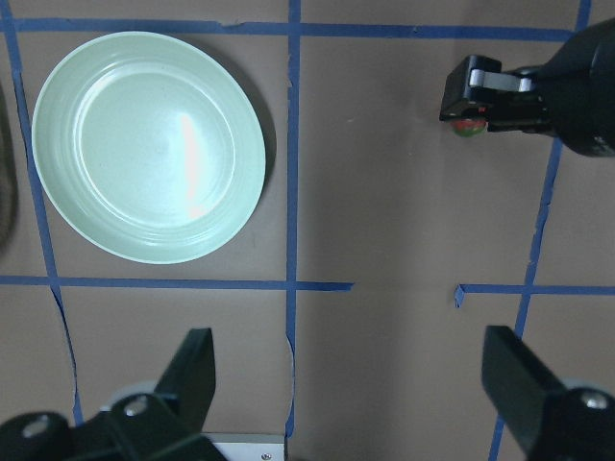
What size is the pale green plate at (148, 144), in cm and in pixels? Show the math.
Actual size ≈ 19.8 cm
Edge pixels: (148, 33), (148, 262)
Size in pixels = 262 − 33 = 229 px
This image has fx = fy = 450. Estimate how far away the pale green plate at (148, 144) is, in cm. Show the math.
Depth = focal length × actual size ÷ size in pixels = 450 × 19.8 ÷ 229 = 38.9 cm
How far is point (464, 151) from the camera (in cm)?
40.8
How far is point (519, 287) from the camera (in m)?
0.454
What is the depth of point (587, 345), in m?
0.477
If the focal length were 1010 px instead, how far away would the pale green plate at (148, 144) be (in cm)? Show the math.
Depth = focal length × actual size ÷ size in pixels = 1010 × 19.8 ÷ 229 = 87.3 cm
